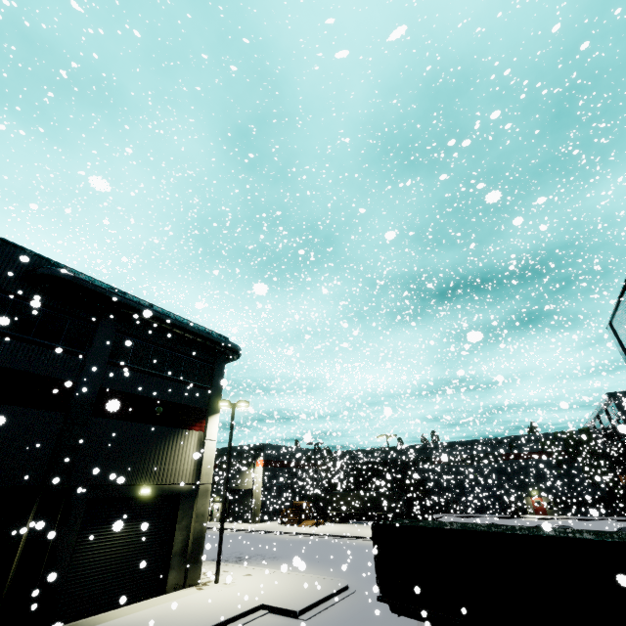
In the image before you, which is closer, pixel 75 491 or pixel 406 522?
pixel 406 522

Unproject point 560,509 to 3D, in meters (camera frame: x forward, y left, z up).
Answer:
(44.75, -35.45, -28.04)

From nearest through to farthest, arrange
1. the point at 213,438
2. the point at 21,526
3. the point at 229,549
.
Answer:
the point at 21,526 < the point at 213,438 < the point at 229,549

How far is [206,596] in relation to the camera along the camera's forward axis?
50.6 ft

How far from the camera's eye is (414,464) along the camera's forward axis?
171ft

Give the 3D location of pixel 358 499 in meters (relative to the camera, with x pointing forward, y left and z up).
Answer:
(45.81, -6.66, -27.27)

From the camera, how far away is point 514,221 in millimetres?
4027

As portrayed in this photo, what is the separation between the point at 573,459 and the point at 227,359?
2076 inches

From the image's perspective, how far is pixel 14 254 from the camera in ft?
48.3

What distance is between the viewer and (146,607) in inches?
555

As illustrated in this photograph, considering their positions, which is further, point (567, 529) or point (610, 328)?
point (610, 328)

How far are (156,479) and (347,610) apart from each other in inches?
449

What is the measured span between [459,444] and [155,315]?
55106 mm

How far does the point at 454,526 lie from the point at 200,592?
45.8ft

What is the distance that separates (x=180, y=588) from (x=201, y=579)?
1.95 m

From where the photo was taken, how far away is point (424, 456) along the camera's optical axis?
187ft

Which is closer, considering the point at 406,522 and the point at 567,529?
the point at 567,529

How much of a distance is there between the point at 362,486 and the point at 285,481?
13.2 meters

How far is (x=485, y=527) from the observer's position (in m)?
9.90

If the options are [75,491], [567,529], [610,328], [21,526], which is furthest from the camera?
[610,328]

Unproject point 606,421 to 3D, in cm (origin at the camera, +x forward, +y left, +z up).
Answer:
(5647, -5303, -1950)

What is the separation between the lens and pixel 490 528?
31.7 feet

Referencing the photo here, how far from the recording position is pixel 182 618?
42.1 ft
